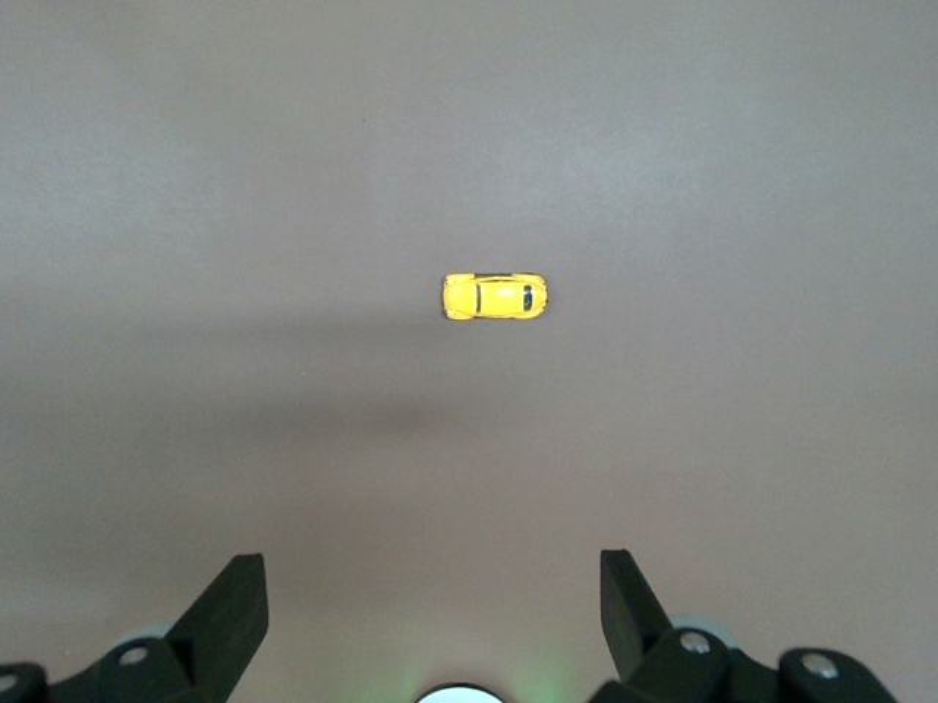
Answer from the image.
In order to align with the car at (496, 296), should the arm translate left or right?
right
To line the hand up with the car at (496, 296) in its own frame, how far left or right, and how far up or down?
right 3.7 centimeters / up 7.0 centimeters
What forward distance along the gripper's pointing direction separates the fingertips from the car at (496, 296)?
40.0 centimeters
